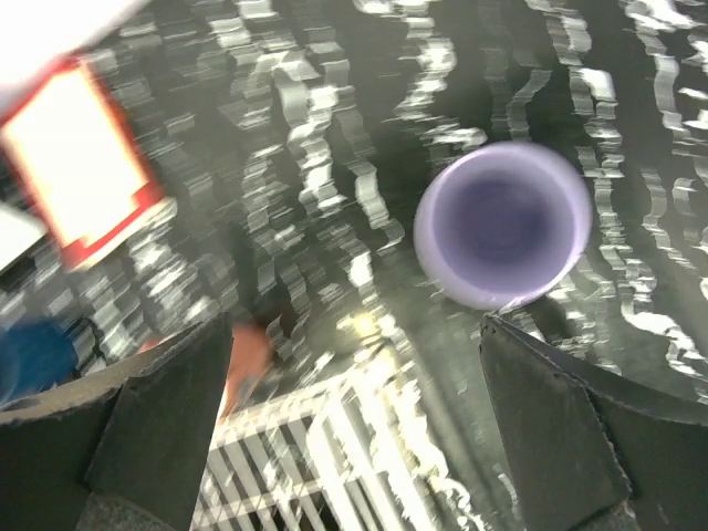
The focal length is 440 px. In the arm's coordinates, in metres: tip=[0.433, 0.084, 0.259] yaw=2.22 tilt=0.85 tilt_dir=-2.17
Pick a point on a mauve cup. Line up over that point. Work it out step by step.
Mauve cup: at (505, 218)
Where the gripper would land: (452, 270)
Error right in the picture ≈ 0.046 m
Error up in the picture ≈ 0.042 m
Picture right, in the arm's axes = (cos(yaw), sin(yaw)) = (cos(2.22), sin(2.22)) = (-0.605, 0.797)
Picture up, in the arm's axes = (-sin(yaw), cos(yaw)) = (-0.797, -0.605)
Move = error right · picture right + error up · picture up = 0.046 · (-0.605, 0.797) + 0.042 · (-0.797, -0.605) = (-0.061, 0.011) m
New position = tip + move = (0.433, 0.084) + (-0.061, 0.011) = (0.372, 0.095) m
Distance to move = √((-0.061)² + 0.011²) = 0.062 m
Lined up before the move (within 0.02 m)? 0.062 ≥ 0.02, so no
